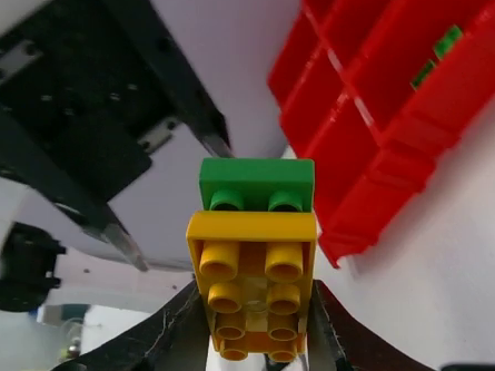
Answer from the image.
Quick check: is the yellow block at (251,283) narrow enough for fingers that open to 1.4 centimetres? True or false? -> False.
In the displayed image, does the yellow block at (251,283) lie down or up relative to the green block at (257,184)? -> Down.
